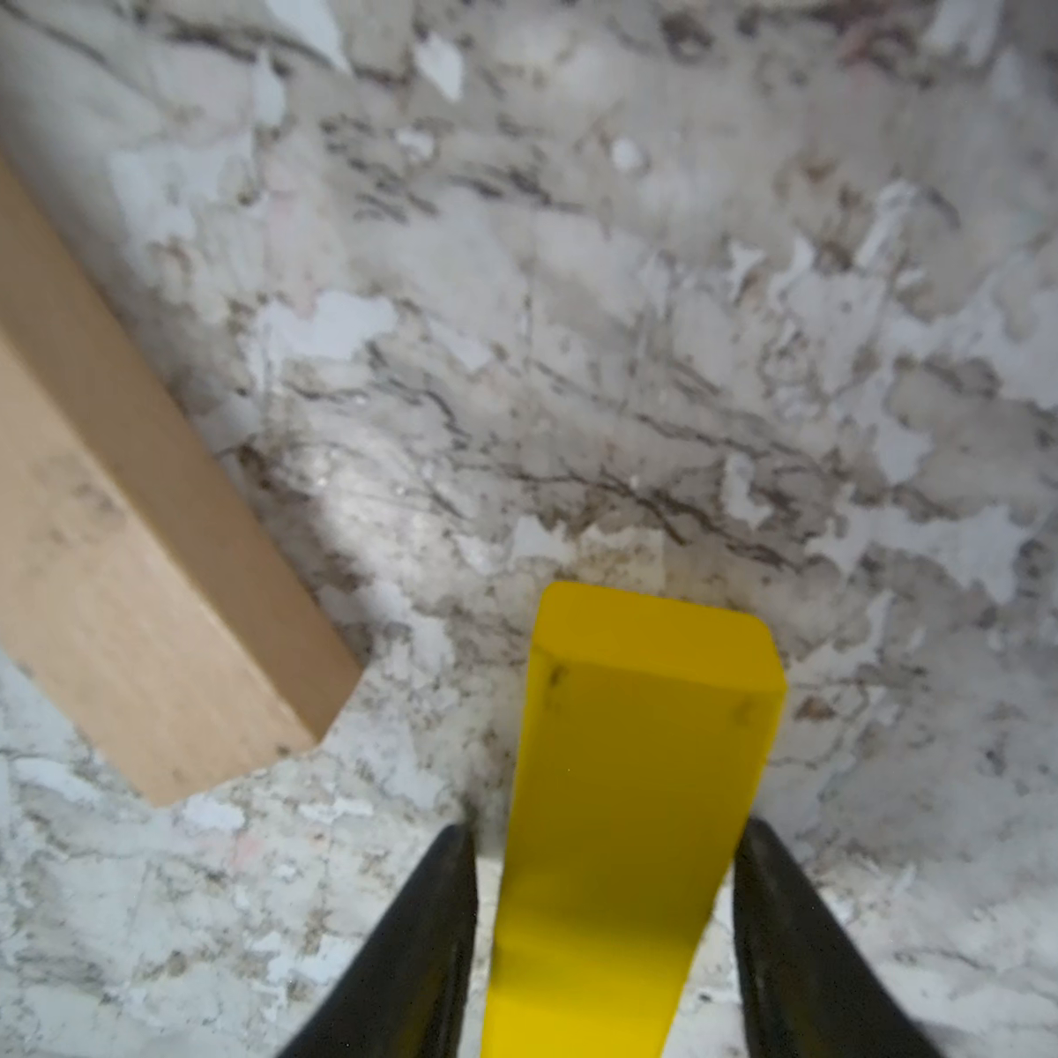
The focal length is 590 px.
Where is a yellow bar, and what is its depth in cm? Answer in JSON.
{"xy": [656, 677], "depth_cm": 6.8}
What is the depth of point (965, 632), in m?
0.079
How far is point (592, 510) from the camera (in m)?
0.075
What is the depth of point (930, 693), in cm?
8.3
